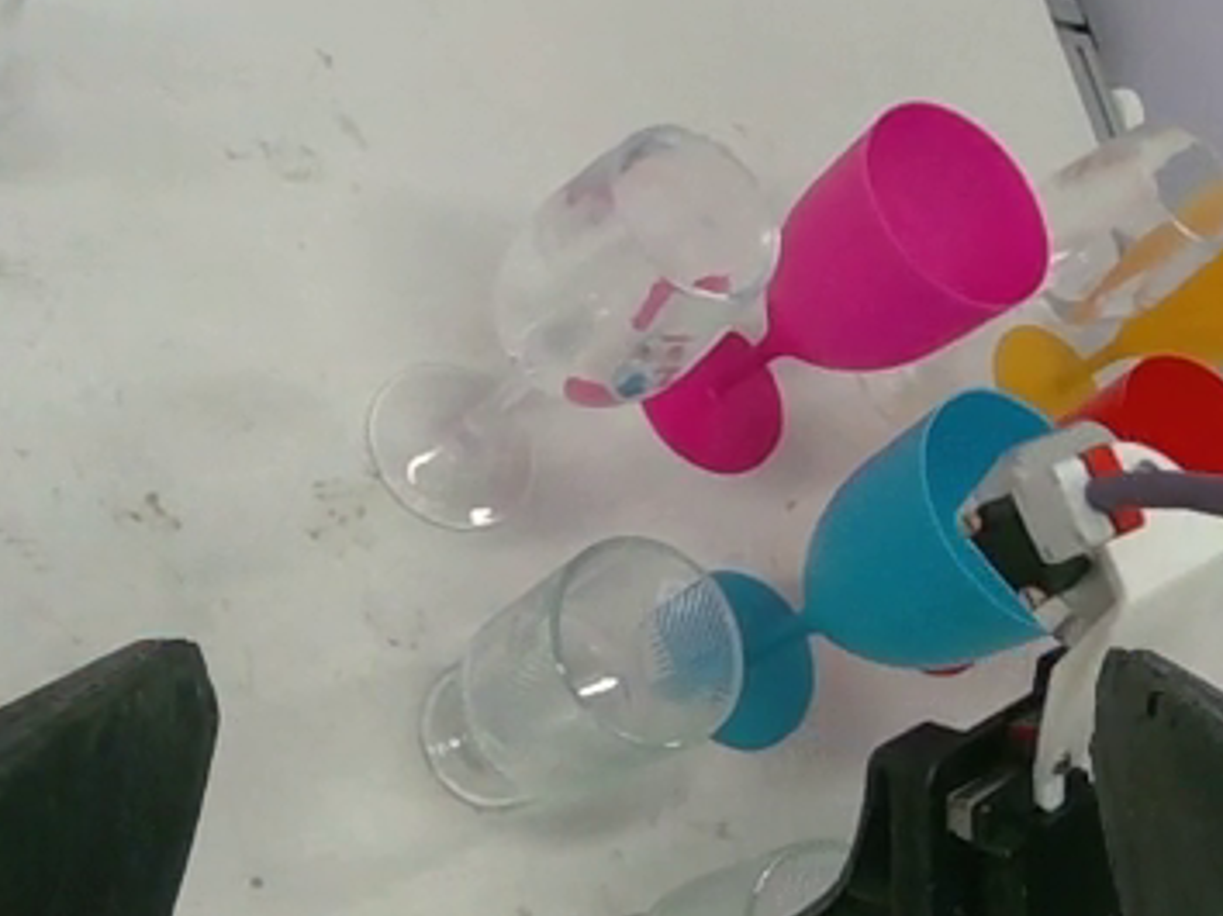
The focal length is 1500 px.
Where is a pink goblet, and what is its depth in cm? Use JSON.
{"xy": [917, 243], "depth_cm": 55.2}
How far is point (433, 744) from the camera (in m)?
0.526
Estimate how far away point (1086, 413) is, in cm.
55.8
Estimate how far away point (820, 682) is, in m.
0.632
